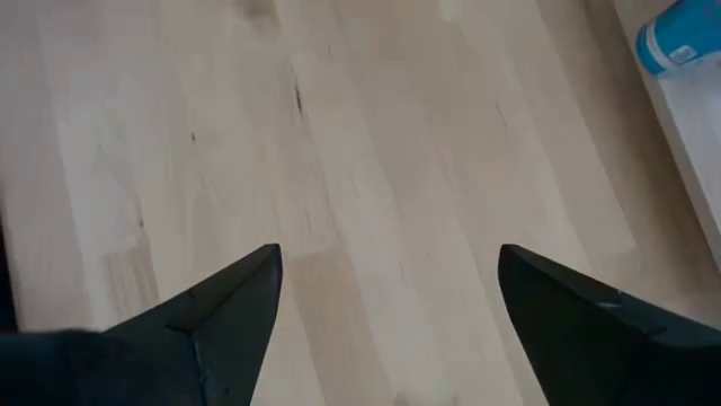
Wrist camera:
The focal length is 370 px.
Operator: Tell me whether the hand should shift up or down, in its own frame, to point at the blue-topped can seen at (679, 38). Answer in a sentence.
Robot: For pointing at the blue-topped can seen at (679, 38), the required vertical shift in the gripper's own frame is up.
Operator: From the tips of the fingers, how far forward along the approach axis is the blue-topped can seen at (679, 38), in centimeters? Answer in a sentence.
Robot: The forward offset of the blue-topped can seen at (679, 38) from the gripper's fingertips along the gripper's axis is 18.5 cm.
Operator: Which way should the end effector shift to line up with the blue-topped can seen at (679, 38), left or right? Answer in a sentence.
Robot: To reach the blue-topped can seen at (679, 38), the hand has to go right.
